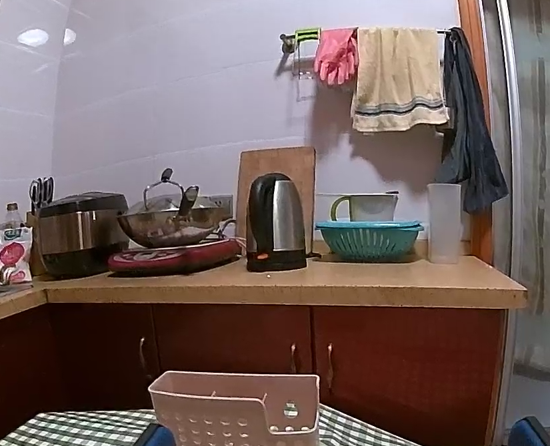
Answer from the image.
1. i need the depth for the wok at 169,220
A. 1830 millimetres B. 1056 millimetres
B
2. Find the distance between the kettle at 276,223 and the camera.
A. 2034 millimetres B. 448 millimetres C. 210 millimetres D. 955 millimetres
D
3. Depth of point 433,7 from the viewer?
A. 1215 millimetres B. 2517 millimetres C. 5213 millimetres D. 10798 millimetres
A
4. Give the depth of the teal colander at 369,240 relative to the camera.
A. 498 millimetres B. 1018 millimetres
B
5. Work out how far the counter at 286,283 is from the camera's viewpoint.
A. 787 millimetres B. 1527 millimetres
A
